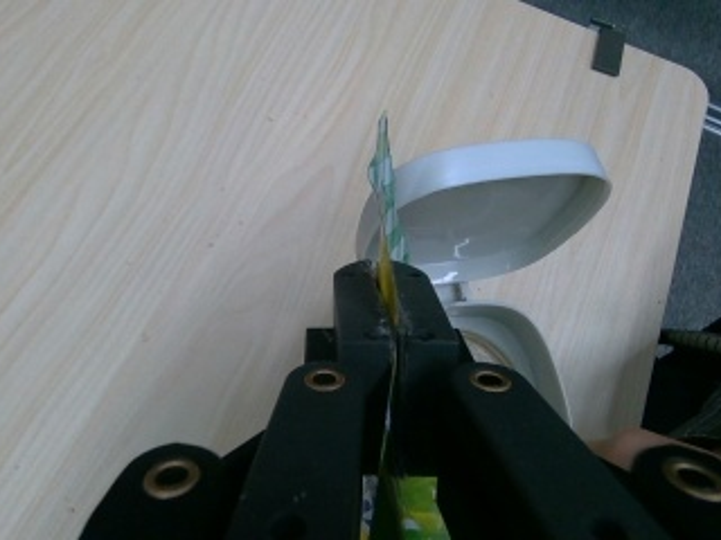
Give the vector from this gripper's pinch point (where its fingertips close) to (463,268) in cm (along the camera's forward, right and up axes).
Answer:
(8.3, 3.7, 0.8)

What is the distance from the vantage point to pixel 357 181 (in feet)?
1.076

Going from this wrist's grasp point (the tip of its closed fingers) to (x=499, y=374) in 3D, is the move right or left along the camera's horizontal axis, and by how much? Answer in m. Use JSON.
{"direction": "right", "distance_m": 0.018}

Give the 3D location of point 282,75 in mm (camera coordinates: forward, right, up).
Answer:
(349, -57, 141)

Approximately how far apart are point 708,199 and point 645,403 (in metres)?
1.067

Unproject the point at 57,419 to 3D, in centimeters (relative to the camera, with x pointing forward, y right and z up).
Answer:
(25.5, -16.5, -8.1)

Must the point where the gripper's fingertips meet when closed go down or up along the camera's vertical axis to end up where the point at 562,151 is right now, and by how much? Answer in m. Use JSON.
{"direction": "up", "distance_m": 0.040}

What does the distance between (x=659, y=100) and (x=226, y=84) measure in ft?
1.077

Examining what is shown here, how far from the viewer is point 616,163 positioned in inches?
14.26

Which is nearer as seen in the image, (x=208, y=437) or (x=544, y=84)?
(x=208, y=437)

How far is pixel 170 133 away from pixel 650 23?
1.458 meters

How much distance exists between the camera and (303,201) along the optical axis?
12.53 inches

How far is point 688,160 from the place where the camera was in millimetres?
372

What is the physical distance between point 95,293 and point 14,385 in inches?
2.54

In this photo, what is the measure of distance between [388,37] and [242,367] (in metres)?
0.268

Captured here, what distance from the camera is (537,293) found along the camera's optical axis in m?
0.319

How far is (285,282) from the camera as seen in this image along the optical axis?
0.978ft

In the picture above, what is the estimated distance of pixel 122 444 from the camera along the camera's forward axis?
0.838 ft

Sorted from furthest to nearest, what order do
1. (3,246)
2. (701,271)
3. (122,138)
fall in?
1. (701,271)
2. (122,138)
3. (3,246)

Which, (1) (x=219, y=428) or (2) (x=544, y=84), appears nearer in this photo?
(1) (x=219, y=428)

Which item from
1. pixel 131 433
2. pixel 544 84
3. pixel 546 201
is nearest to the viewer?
pixel 546 201

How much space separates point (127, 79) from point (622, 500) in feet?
1.223

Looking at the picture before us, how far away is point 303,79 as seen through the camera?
0.350 meters

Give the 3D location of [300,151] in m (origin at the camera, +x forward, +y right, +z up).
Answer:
(0.330, -0.041, 0.080)

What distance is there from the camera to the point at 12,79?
0.320 meters

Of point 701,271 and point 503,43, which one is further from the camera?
point 701,271

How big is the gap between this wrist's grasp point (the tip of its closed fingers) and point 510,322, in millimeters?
107
